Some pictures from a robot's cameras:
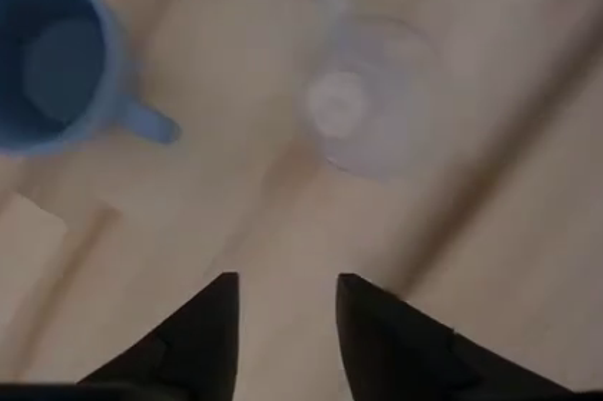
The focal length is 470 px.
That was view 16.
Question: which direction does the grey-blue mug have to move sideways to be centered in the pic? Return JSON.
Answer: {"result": "right"}

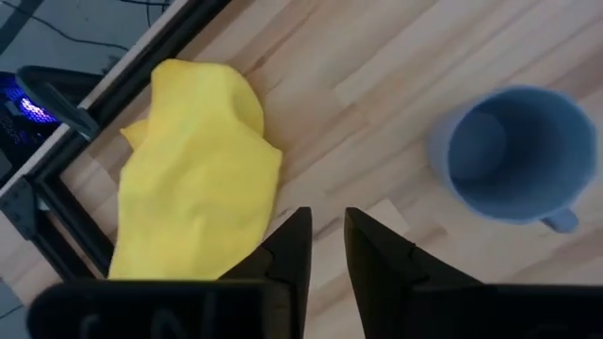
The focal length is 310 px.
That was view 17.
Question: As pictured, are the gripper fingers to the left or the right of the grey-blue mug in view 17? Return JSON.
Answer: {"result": "left"}

